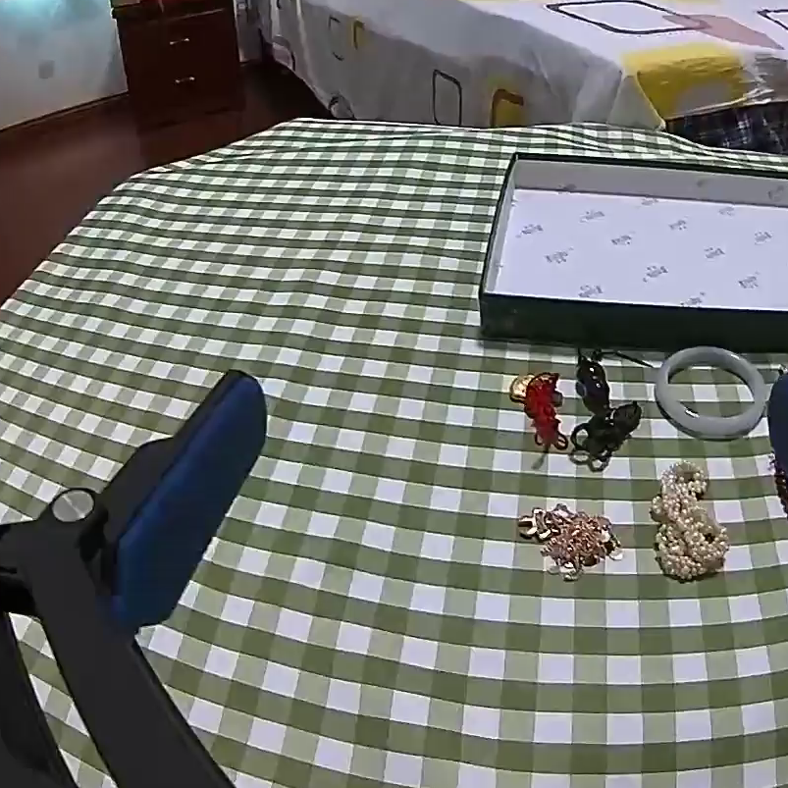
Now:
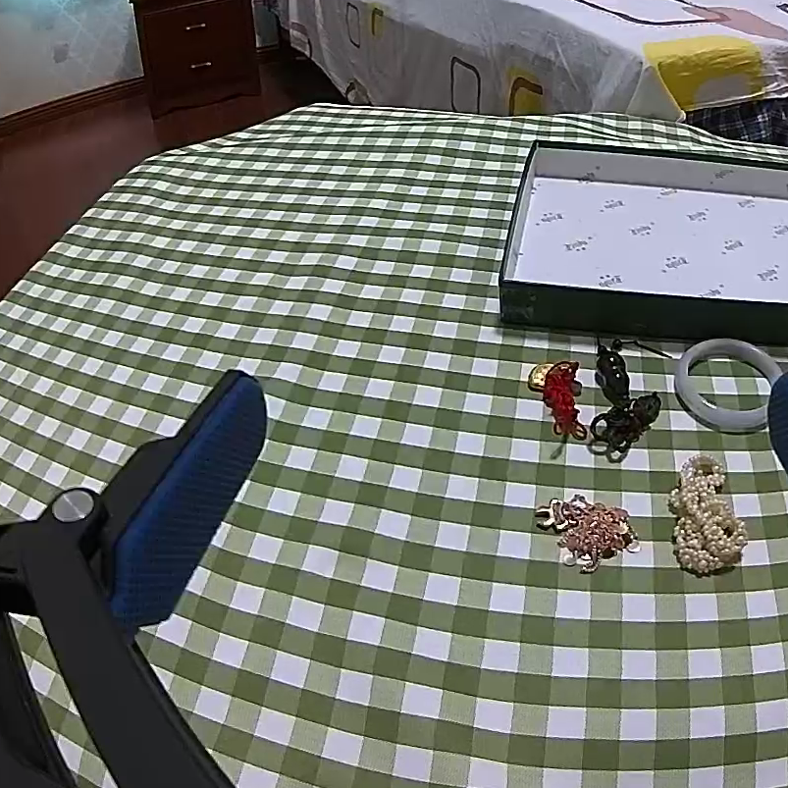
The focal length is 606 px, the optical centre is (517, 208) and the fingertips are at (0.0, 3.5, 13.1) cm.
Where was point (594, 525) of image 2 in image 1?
[576, 533]
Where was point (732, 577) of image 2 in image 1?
[715, 582]
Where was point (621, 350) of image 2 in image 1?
[601, 360]
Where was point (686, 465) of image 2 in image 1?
[667, 473]
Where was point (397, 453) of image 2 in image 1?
[382, 466]
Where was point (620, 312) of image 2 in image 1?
[600, 323]
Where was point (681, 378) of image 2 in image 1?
[661, 386]
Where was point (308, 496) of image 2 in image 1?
[295, 509]
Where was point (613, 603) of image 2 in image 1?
[597, 609]
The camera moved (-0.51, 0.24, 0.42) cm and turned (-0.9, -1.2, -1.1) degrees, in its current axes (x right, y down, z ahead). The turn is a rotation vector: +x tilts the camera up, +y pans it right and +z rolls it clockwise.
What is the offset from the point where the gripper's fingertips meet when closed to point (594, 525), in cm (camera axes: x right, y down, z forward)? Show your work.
In image 1: (576, 533)
Lens distortion: too large to triangulate
Depth by eye ≈ 25.4 cm
Right of the camera ≈ 3.6 cm
Down from the camera ≈ 14.8 cm
Offset = (right, down, depth) − fingertips = (3.6, 14.8, 25.4) − (0.0, 3.5, 13.1) = (3.6, 11.3, 12.3) cm
Between the fingers? no
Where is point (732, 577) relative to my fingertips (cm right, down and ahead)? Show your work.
In image 1: (715, 582)
Lens distortion: too large to triangulate
Depth by eye ≈ 22.8 cm
Right of the camera ≈ 9.9 cm
Down from the camera ≈ 17.0 cm
Offset = (right, down, depth) − fingertips = (9.9, 17.0, 22.8) − (0.0, 3.5, 13.1) = (9.9, 13.5, 9.7) cm
Between the fingers? no
